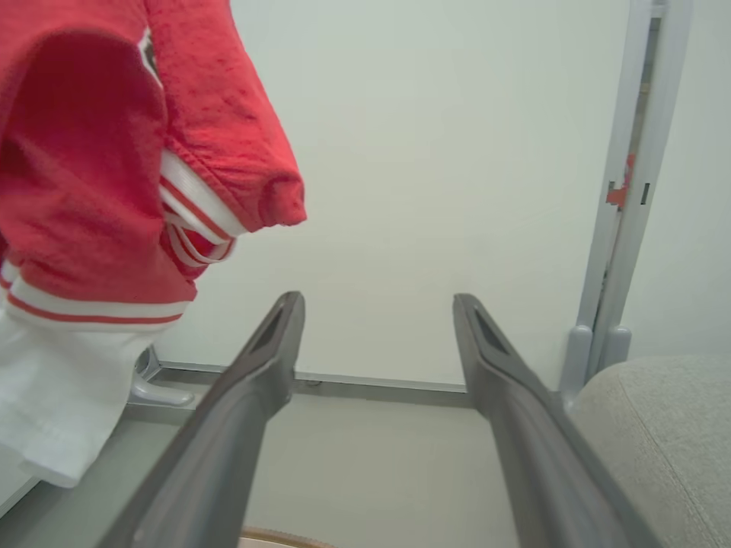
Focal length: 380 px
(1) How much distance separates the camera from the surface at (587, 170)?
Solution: 60.9 cm
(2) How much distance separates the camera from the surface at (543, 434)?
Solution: 6.7 cm
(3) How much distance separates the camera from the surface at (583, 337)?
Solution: 69.4 cm
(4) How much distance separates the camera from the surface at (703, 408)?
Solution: 34.5 cm
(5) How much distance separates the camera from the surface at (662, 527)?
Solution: 28.8 cm
